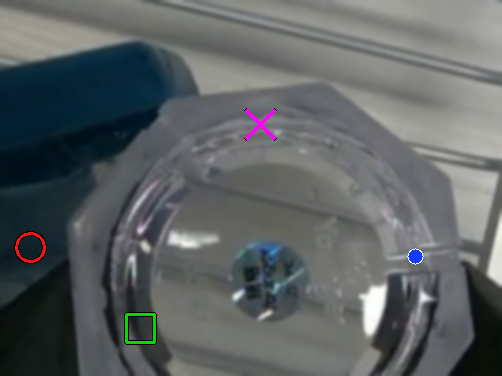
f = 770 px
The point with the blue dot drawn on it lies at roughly 12.4cm from the camera.
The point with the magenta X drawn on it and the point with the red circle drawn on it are 6.2cm apart.
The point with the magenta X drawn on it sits 12.7cm from the camera.
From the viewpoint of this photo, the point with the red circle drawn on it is 16.0cm away.
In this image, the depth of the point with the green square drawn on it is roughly 12.6cm.
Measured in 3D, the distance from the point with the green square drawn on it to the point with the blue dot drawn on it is 4.6cm.
